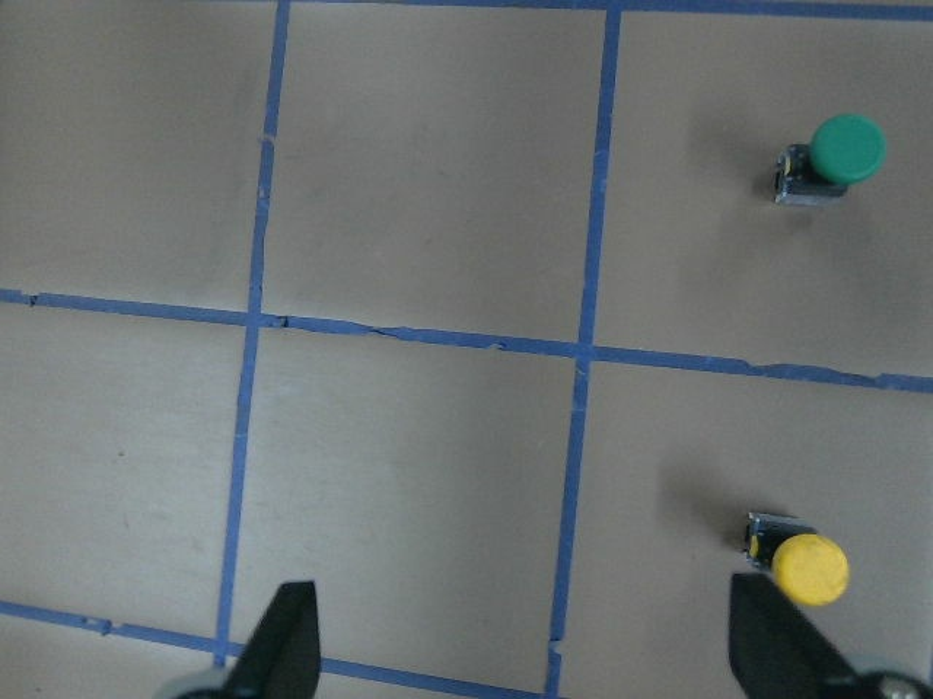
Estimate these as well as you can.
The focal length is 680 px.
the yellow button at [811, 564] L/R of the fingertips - right
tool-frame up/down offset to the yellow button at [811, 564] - 8.2 centimeters down
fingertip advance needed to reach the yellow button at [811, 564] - 20.2 centimeters
